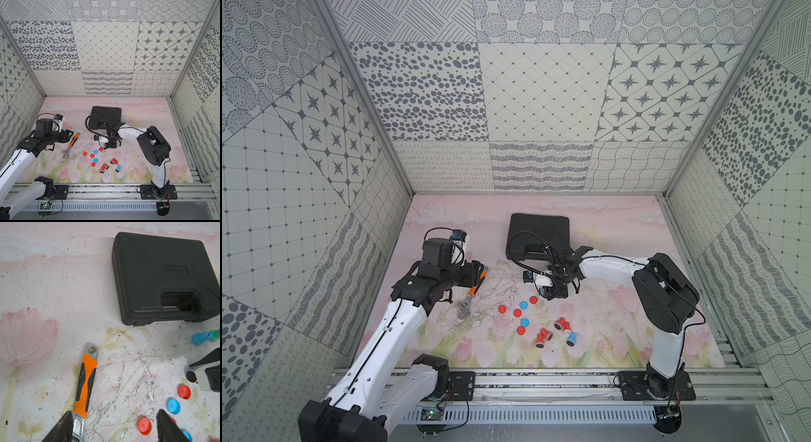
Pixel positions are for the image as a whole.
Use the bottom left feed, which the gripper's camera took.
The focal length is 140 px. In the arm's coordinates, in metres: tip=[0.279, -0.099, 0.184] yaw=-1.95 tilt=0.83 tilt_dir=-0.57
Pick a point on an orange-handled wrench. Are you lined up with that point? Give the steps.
Orange-handled wrench: pixel (85, 389)
Going straight down, the gripper lands at: (96, 402)
Error right in the picture ≈ -0.021 m
Error up in the picture ≈ 0.021 m
Picture right, in the arm's axes = (cos(yaw), sin(yaw)) = (cos(-1.95), sin(-1.95)) = (-0.370, -0.929)
Picture up, in the arm's axes = (-sin(yaw), cos(yaw)) = (0.929, -0.370)
Move = error right × picture right + error up × picture up = -0.021 × (-0.370, -0.929) + 0.021 × (0.929, -0.370) = (0.027, 0.012) m
New position = tip + move = (0.279, -0.099) + (0.027, 0.012) = (0.306, -0.087) m
Distance to move = √(0.027² + 0.012²) = 0.030 m
Lined up (within 0.02 m)? 0.030 ≥ 0.02, so no
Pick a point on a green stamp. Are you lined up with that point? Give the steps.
Green stamp: pixel (219, 333)
Going straight down, the gripper lands at: (96, 402)
Error right in the picture ≈ 0.278 m
Error up in the picture ≈ 0.138 m
Picture right, in the arm's axes = (cos(yaw), sin(yaw)) = (cos(-1.95), sin(-1.95)) = (-0.370, -0.929)
Picture up, in the arm's axes = (-sin(yaw), cos(yaw)) = (0.929, -0.370)
Move = error right × picture right + error up × picture up = 0.278 × (-0.370, -0.929) + 0.138 × (0.929, -0.370) = (0.025, -0.309) m
New position = tip + move = (0.279, -0.099) + (0.025, -0.309) = (0.304, -0.408) m
Distance to move = √(0.025² + (-0.309)²) = 0.310 m
Lined up (within 0.02 m)? 0.310 ≥ 0.02, so no
